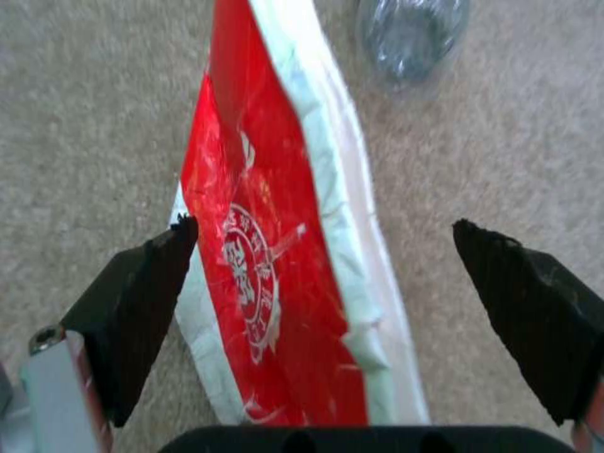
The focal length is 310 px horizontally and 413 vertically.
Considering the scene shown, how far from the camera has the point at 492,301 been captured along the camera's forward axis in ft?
0.342

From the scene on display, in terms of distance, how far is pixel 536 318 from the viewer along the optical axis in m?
0.086

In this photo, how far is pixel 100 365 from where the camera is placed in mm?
68

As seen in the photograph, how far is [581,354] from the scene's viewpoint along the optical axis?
0.243ft

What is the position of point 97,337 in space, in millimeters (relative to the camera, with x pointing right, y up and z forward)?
(-45, -18, 67)

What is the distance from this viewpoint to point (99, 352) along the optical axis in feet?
0.220

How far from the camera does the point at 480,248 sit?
4.32 inches

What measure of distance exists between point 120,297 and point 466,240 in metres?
0.118

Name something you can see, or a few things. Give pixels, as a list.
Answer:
- crushed red-and-white carton [283, 251]

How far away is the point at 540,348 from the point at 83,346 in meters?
0.116

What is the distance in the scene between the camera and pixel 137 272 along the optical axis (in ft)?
0.273

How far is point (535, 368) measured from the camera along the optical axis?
87mm

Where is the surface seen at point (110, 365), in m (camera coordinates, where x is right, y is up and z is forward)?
(-0.044, -0.024, 0.069)
